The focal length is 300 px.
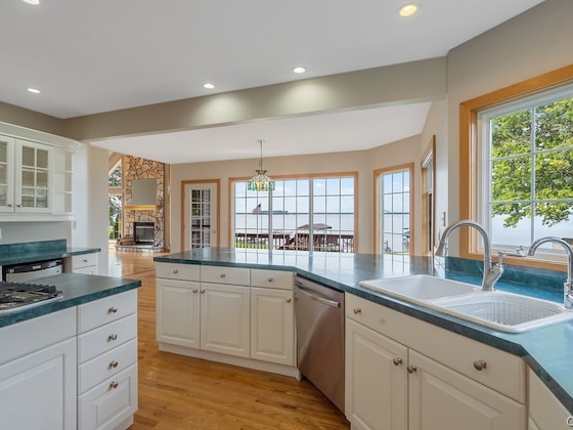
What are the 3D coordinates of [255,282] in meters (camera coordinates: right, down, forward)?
(-0.25, 0.53, 2.37)

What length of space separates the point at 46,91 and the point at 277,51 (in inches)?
97.1

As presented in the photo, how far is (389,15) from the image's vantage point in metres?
1.87

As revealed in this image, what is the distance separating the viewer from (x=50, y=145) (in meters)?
3.31

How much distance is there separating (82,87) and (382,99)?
2.84 m

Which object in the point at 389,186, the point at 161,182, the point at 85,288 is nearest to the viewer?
the point at 85,288

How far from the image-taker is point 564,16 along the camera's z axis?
1.62m

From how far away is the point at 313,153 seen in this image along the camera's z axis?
19.8 feet

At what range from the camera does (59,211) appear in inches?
136

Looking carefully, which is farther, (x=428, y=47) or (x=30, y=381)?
(x=428, y=47)

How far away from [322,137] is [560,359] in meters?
4.28

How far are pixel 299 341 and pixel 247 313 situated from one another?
468mm

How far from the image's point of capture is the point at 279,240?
6.61m

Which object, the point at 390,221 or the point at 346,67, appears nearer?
the point at 346,67

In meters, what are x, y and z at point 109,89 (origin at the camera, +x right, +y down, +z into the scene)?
(-1.76, -1.25, 2.95)

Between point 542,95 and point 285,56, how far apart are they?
1.69m

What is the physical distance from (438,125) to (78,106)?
3.91 meters

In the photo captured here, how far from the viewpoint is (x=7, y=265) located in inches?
103

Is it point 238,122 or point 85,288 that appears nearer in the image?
point 85,288

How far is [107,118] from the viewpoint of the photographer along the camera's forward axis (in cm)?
361

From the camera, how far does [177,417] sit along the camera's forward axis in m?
1.86

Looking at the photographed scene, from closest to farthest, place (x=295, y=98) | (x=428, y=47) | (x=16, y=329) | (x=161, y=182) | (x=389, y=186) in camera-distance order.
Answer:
(x=16, y=329) < (x=428, y=47) < (x=295, y=98) < (x=389, y=186) < (x=161, y=182)

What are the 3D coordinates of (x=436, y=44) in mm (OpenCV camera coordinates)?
(1084, -1235, 2198)
